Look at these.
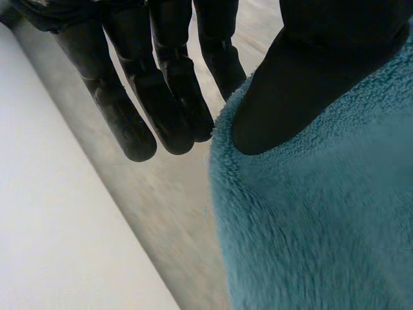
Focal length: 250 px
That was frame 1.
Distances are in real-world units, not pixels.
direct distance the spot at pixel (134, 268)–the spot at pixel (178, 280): 4.7 inches
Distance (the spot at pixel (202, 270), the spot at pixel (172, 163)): 10.5 inches
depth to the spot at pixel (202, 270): 21.4 inches
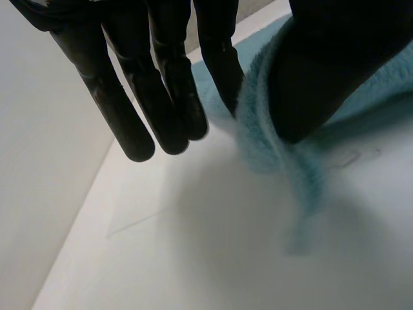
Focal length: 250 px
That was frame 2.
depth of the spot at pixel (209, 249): 5.9 inches
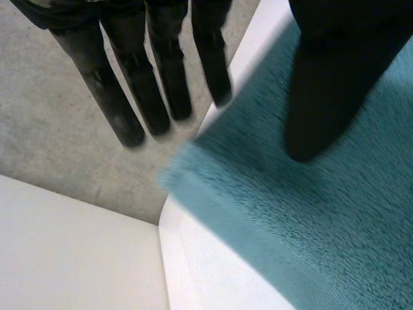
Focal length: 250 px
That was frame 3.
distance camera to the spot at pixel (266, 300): 7.3 inches
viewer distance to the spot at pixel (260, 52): 15.3 inches
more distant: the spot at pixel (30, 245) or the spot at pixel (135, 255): the spot at pixel (135, 255)
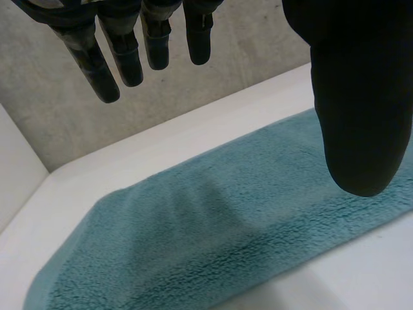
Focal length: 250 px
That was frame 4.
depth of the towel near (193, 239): 9.2 inches
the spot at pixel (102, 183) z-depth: 17.5 inches
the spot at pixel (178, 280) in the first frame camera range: 21.9 inches
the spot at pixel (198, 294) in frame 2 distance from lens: 5.2 inches
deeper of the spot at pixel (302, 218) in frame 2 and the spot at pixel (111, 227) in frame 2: the spot at pixel (111, 227) in frame 2
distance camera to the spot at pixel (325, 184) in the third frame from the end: 5.4 inches
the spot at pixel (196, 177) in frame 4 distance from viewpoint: 13.5 inches
